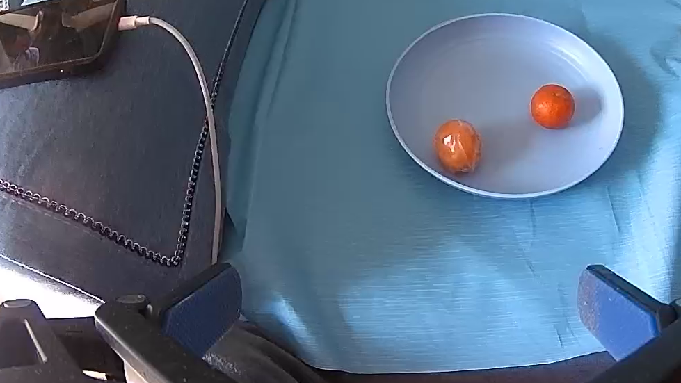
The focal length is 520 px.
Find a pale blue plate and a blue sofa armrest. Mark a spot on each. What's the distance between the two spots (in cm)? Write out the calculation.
Pale blue plate: pixel (574, 44), depth ~ 44.8 cm
Blue sofa armrest: pixel (108, 74), depth ~ 29.7 cm
Gap across the image ~ 35.0 cm
Depth gap = 44.8 - 29.7 = 15.1 cm
Distance = sqrt(gap across the image**2 + depth gap**2) = sqrt(35.0**2 + 15.1**2) = 38.1 cm
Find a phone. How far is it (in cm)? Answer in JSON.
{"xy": [33, 40], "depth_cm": 28.8}
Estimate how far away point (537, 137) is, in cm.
41.2
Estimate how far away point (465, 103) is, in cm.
43.4
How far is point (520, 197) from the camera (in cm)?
35.7
